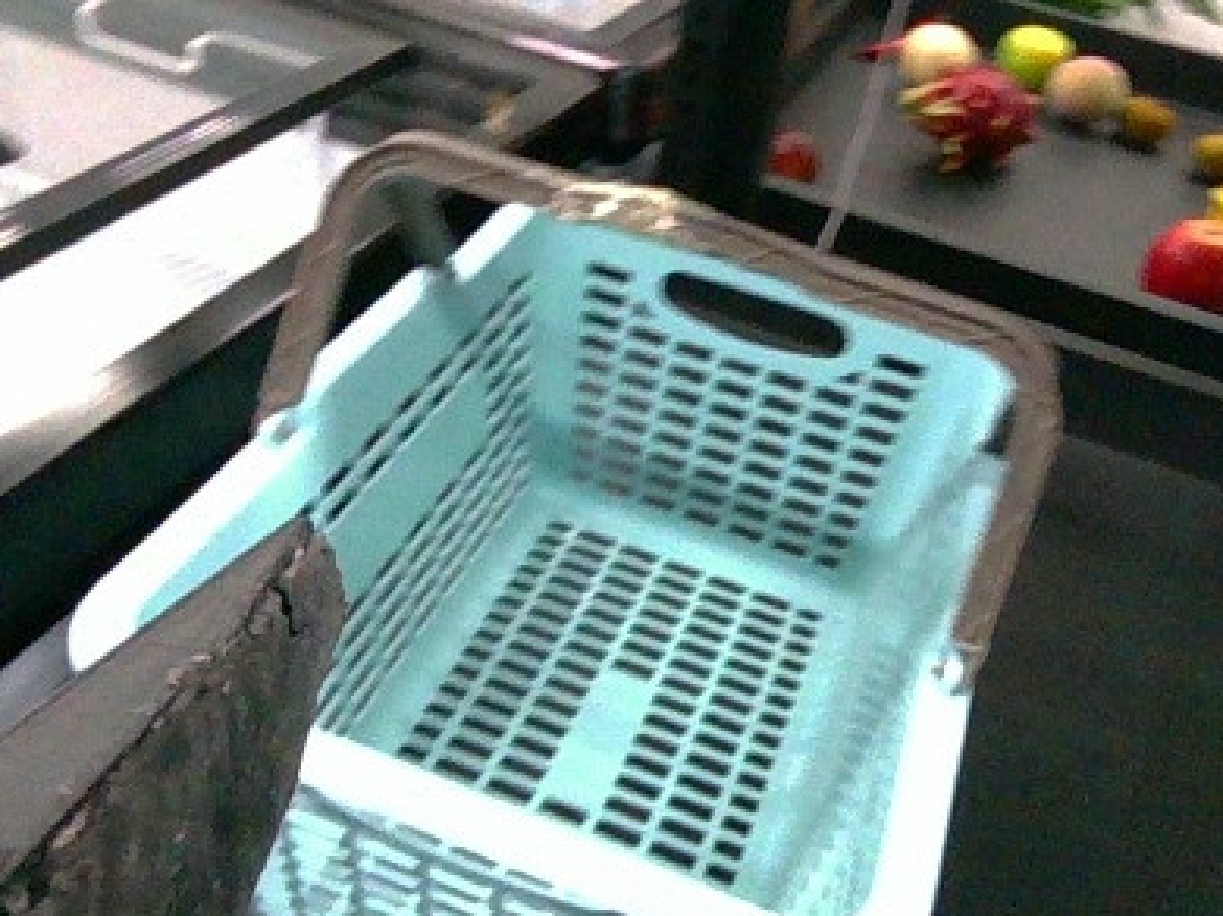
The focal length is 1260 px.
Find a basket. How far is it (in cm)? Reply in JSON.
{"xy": [669, 490], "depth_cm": 74.4}
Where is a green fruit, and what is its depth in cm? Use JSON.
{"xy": [1033, 51], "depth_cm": 149.2}
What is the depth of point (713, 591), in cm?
72.2
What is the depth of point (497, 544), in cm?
71.4
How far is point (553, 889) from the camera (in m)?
0.38
